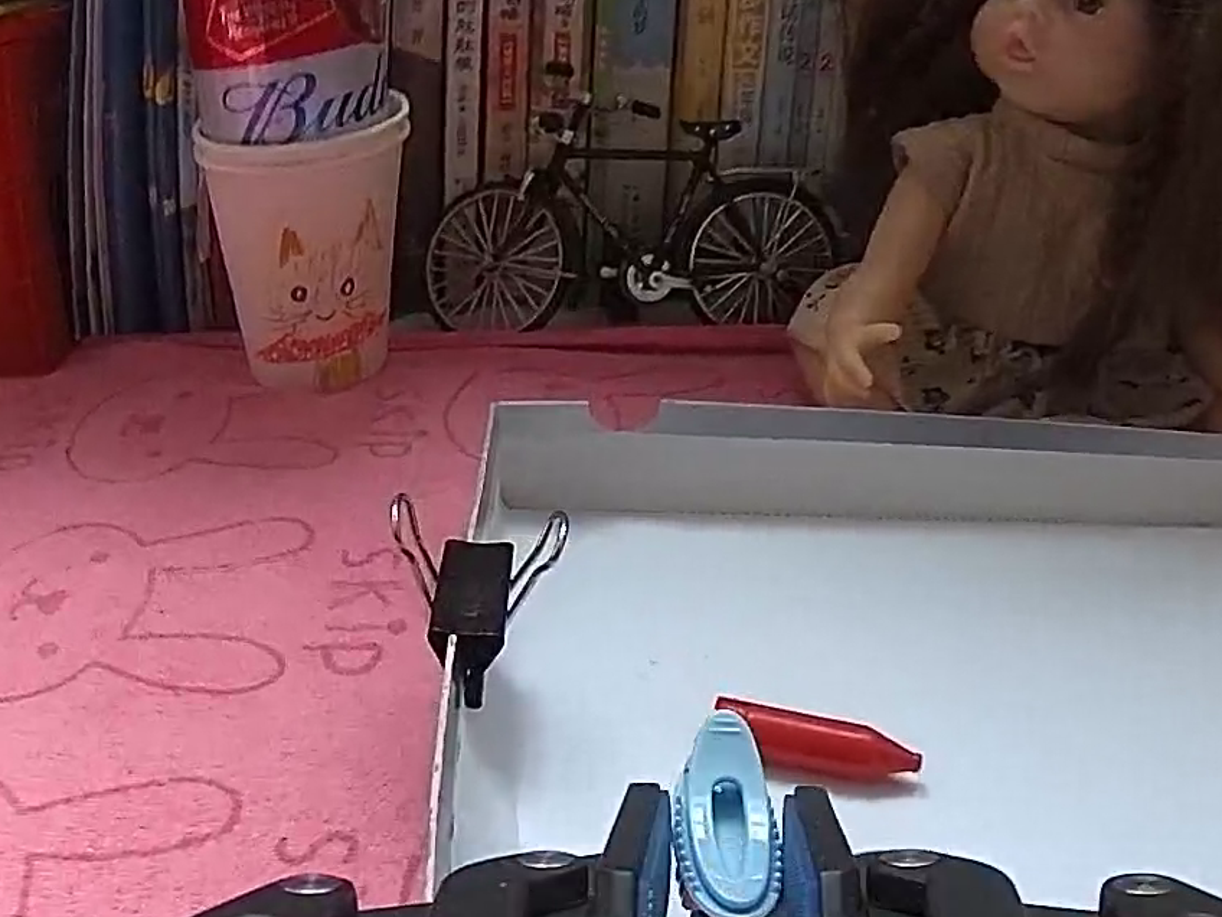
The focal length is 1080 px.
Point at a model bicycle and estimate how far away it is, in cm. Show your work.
Position in the image: (742, 244)
Opposite edges: (443, 214), (824, 203)
Size in pixels = √((824 − 443)² + (214 − 203)²) = 381 px
Real size ≈ 15.8 cm
Depth = focal length × real size / size in pixels = 1080 × 15.8 / 381 = 44.8 cm
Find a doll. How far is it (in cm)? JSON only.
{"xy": [1095, 94], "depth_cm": 32.4}
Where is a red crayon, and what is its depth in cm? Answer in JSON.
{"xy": [807, 746], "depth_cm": 22.8}
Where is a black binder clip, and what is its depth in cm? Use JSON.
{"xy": [470, 588], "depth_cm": 22.0}
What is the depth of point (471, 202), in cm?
41.6
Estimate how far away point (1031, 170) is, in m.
0.354
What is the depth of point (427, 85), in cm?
39.7
